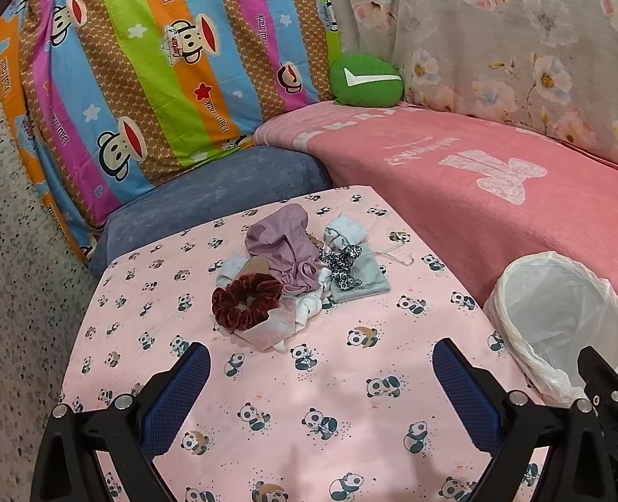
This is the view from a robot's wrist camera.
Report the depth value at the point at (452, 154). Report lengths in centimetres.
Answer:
56.4 centimetres.
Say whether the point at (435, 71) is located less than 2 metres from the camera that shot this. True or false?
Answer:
True.
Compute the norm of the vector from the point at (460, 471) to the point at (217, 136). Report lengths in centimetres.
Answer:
113.5 centimetres.
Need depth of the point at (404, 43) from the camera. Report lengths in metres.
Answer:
0.899 metres.
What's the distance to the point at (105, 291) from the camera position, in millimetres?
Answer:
467 millimetres.
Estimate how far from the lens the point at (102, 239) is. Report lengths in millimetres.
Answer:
783 millimetres.
